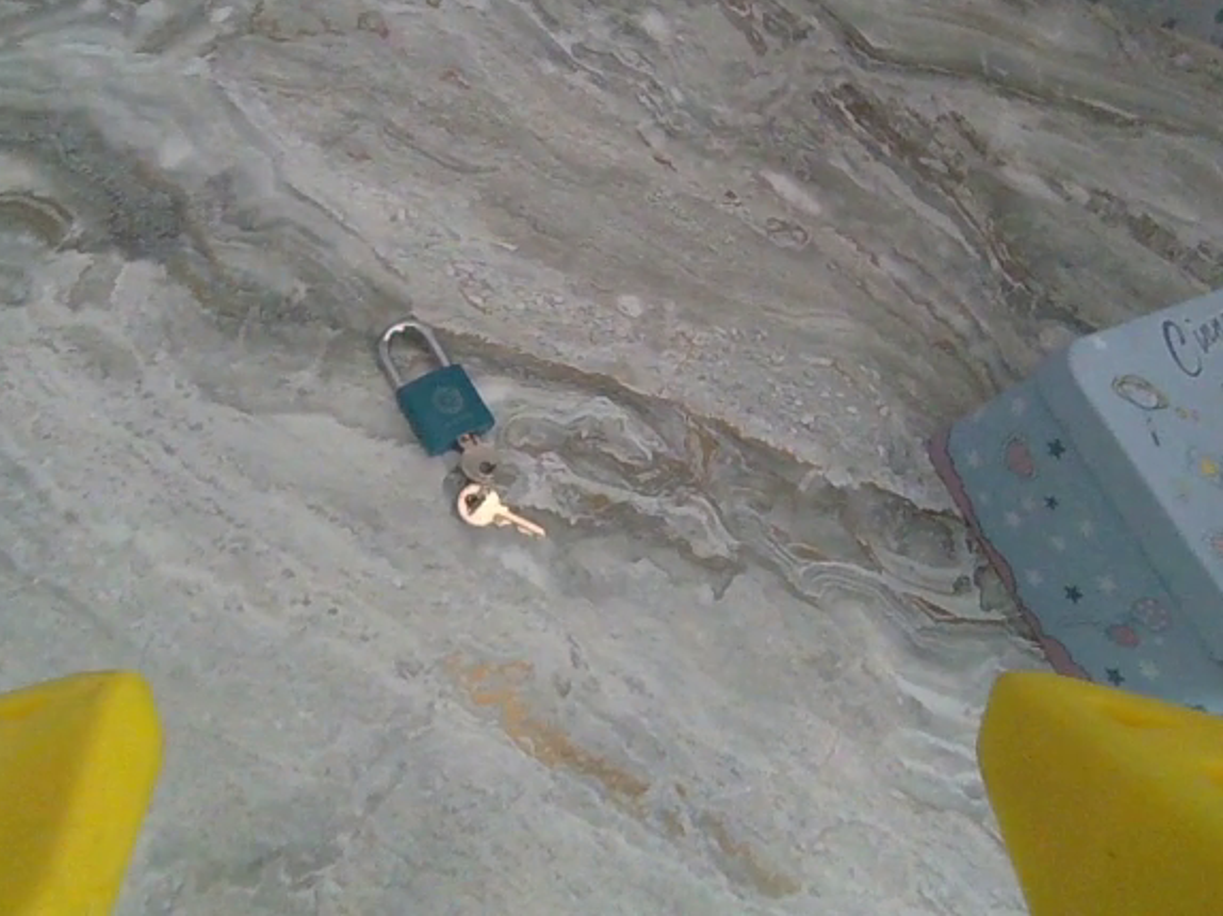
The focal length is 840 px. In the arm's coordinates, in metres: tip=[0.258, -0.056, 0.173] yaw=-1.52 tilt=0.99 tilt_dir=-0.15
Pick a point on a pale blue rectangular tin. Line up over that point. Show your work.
Pale blue rectangular tin: at (1126, 512)
Spot straight below the gripper: (398, 809)
Error right in the image: about 0.219 m
Error up in the image: about 0.086 m
Image right, in the arm's axes = (cos(yaw), sin(yaw)) = (cos(-1.52), sin(-1.52)) = (0.051, -0.999)
Image up, in the arm's axes = (-sin(yaw), cos(yaw)) = (0.999, 0.051)
Move = error right * image right + error up * image up = 0.219 * (0.051, -0.999) + 0.086 * (0.999, 0.051) = (0.097, -0.214) m
Goal = tip + move = (0.258, -0.056) + (0.097, -0.214) = (0.355, -0.270) m
Distance to move = sqrt(0.097^2 + (-0.214)^2) = 0.235 m
Lined up already (within 0.02 m)? 0.235 >= 0.02, so no
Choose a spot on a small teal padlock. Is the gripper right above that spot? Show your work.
Small teal padlock: at (439, 405)
Spot straight below the gripper: (398, 809)
Error right in the image: about 0.001 m
Error up in the image: about 0.119 m
Image right, in the arm's axes = (cos(yaw), sin(yaw)) = (cos(-1.52), sin(-1.52)) = (0.051, -0.999)
Image up, in the arm's axes = (-sin(yaw), cos(yaw)) = (0.999, 0.051)
Move = error right * image right + error up * image up = 0.001 * (0.051, -0.999) + 0.119 * (0.999, 0.051) = (0.119, 0.005) m
Goal = tip + move = (0.258, -0.056) + (0.119, 0.005) = (0.377, -0.051) m
Distance to move = sqrt(0.119^2 + 0.005^2) = 0.119 m
Lined up (within 0.02 m)? 0.119 >= 0.02, so no
